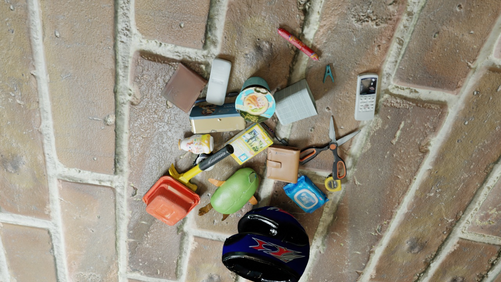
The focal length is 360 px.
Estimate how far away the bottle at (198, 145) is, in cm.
114.7
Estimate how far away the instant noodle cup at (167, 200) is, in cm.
125.4
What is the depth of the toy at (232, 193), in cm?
123.2
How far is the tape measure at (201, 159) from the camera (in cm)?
119.7
